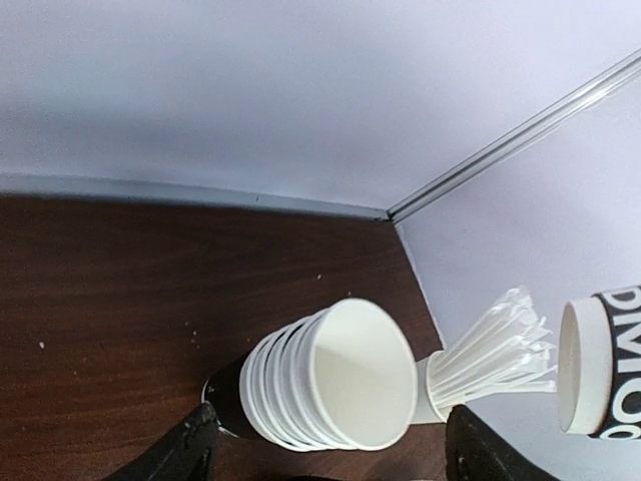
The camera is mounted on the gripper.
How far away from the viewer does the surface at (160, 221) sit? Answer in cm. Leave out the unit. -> 32.0
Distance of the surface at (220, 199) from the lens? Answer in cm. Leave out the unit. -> 40.1
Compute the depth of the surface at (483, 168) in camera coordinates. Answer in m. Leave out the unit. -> 0.607
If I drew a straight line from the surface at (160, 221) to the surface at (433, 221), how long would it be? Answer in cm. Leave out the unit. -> 54.0
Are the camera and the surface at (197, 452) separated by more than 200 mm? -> no
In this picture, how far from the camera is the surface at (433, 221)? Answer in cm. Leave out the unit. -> 68.8
